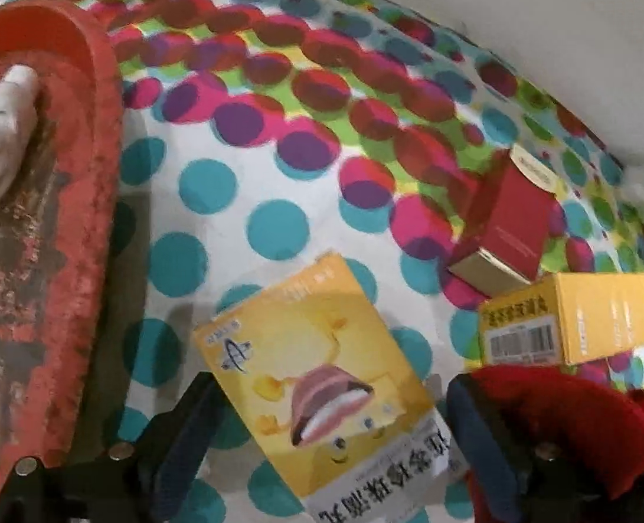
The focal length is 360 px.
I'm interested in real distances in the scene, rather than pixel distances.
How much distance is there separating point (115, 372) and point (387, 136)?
15.3cm

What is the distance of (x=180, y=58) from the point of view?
155 millimetres

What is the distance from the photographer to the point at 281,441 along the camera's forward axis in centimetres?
9.1

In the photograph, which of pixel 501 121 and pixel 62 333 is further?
pixel 501 121

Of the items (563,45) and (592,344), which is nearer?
(592,344)

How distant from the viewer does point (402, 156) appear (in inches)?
6.22

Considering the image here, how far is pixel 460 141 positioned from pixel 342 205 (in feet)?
0.25

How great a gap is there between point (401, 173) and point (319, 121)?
0.04m

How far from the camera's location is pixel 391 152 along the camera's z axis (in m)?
0.16

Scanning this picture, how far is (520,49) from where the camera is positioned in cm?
18.1

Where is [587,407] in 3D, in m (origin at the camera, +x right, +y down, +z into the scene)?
(0.066, 0.036, 0.067)

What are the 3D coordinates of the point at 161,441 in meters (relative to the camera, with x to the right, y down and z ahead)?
(-0.039, 0.043, 0.073)

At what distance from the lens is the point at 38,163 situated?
0.13 meters

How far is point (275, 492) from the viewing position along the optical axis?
11.1 centimetres

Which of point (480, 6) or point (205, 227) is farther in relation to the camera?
point (480, 6)

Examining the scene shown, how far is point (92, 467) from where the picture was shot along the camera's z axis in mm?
61

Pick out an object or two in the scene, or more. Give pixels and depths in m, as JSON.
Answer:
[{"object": "yellow box", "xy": [322, 401], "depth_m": 0.095}, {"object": "polka-dot tablecloth", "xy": [221, 199], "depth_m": 0.139}, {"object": "red socks", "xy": [576, 425], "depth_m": 0.067}]

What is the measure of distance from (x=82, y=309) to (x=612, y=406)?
13.9cm
